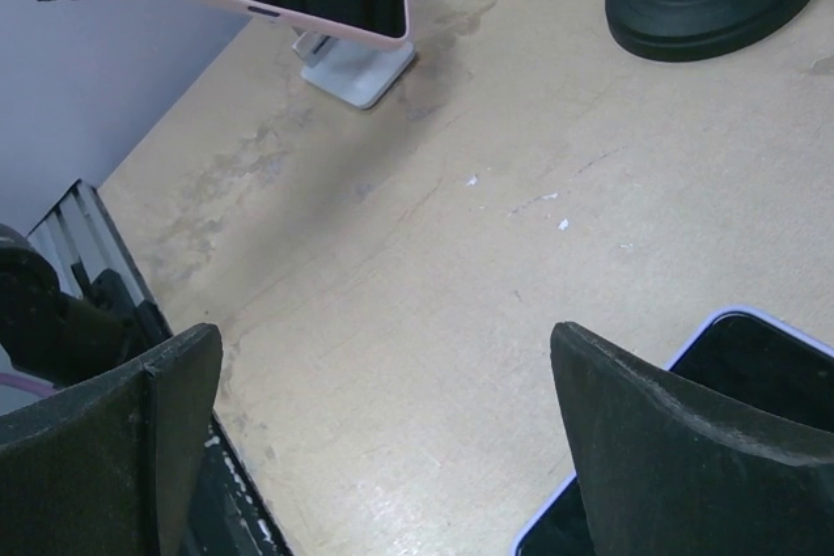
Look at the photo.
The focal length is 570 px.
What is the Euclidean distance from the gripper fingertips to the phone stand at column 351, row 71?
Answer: 36.8 centimetres
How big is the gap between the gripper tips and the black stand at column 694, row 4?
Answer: 29.0 centimetres
